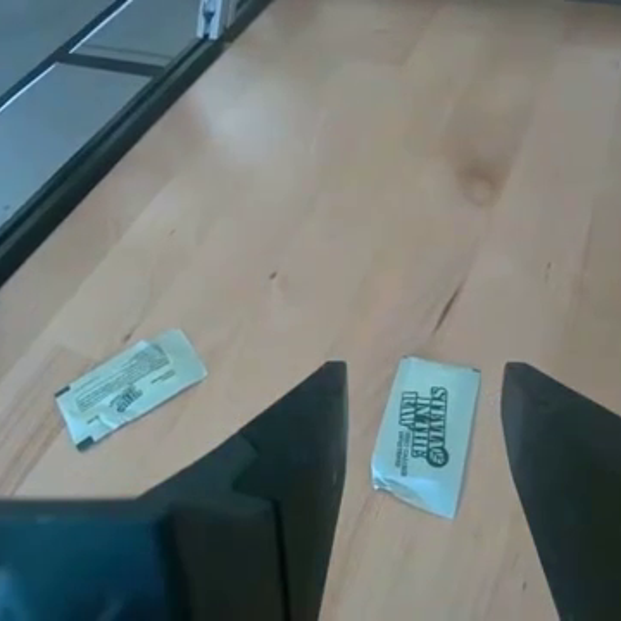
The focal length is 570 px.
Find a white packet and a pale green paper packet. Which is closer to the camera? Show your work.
White packet: at (418, 459), depth ≈ 21.4 cm
Pale green paper packet: at (157, 368), depth ≈ 25.5 cm
Comparison: 21.4 < 25.5
Closer to the camera: white packet
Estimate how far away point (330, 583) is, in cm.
19.5
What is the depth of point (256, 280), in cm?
28.1
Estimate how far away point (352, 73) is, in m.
0.38
